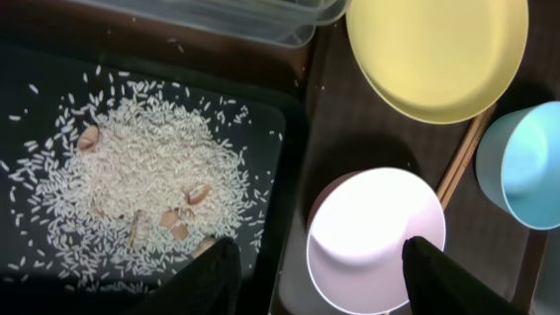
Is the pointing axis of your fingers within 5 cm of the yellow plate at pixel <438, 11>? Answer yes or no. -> No.
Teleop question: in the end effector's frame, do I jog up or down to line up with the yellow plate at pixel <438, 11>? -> Shift up.
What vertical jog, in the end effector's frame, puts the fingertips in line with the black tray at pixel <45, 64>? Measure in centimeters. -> Looks like 2.3 cm up.
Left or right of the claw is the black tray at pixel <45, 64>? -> Easy: left.
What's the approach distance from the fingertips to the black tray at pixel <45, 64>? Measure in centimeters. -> I'd say 14.5 cm.
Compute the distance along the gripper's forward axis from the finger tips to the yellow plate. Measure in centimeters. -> Something like 25.0 cm.
